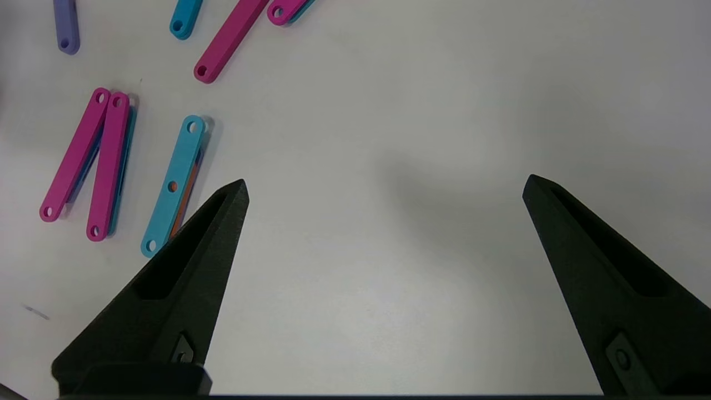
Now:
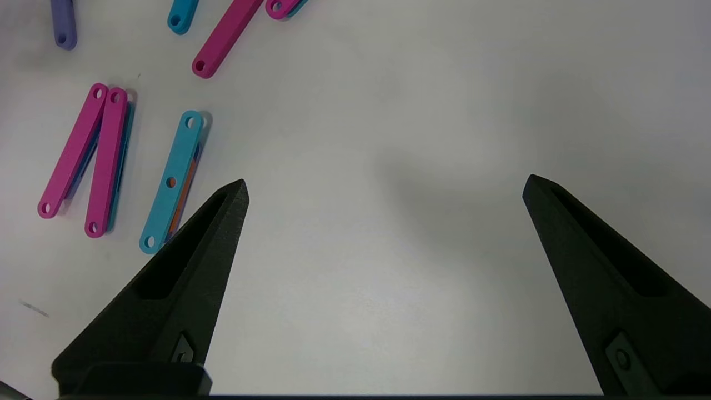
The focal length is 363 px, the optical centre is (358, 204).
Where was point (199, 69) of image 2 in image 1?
[201, 74]
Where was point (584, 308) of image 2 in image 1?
on the gripper
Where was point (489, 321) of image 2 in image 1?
[488, 326]
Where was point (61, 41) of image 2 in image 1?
[63, 45]
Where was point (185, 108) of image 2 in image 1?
[187, 112]
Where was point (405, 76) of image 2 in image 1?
[405, 82]
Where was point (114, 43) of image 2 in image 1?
[117, 47]
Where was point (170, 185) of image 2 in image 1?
[171, 190]
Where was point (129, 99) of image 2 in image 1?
[131, 103]
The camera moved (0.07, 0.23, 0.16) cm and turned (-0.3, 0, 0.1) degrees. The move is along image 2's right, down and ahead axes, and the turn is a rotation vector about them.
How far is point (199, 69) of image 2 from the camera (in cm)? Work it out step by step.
Match in image 1: (201, 74)
Lens distortion: small
Without the rotation = (201, 74) rotated by (0.3, 0, -0.1) degrees = (200, 72)
Shift in y = 72 - 69 = 3 px, too small to triangulate
Depth ~ 29.4 cm
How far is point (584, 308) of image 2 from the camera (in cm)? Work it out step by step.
Match in image 1: it moves with the camera, so can't triangulate
Depth ~ 9.0 cm
